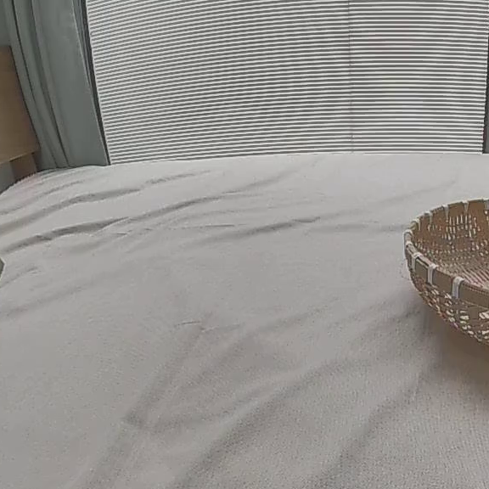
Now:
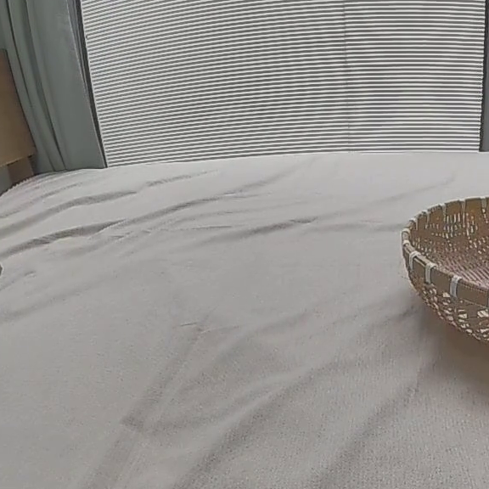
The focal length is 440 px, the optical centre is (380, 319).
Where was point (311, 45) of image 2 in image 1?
[315, 45]
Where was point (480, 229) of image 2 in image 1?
[482, 231]
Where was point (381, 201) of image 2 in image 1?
[384, 202]
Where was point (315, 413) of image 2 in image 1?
[316, 412]
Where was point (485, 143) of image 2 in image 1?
[488, 145]
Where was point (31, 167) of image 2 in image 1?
[35, 164]
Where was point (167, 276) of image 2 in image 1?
[169, 274]
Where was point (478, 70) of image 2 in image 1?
[482, 72]
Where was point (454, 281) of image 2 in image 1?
[456, 282]
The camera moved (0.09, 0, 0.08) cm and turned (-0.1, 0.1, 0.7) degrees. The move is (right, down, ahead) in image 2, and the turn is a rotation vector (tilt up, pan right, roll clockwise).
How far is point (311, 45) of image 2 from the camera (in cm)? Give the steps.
In image 1: (315, 45)
Lens distortion: too large to triangulate
Depth ≈ 127.8 cm
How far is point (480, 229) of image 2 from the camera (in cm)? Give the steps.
In image 1: (482, 231)
Lens distortion: small
Without the rotation = (482, 231) rotated by (0.1, -0.1, -0.7) degrees = (480, 229)
Disparity in x = 480 − 480 = 0 px, too small to triangulate
Depth ≈ 55.6 cm
